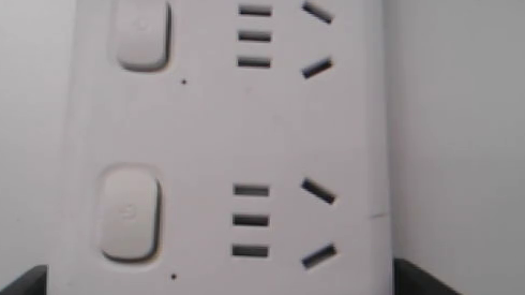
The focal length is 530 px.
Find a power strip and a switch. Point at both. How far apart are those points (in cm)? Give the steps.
Power strip: pixel (223, 252), depth ≈ 10.2 cm
Switch: pixel (143, 9), depth ≈ 11.5 cm
Offset in the image plane ≈ 5.4 cm
Depth offset = 11.5 - 10.2 = 1.3 cm
Distance = √(offset in the image plane² + depth offset²) = √(5.4² + 1.3²) = 5.6 cm
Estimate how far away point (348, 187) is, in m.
0.108
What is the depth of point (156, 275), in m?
0.100
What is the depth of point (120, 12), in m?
0.115
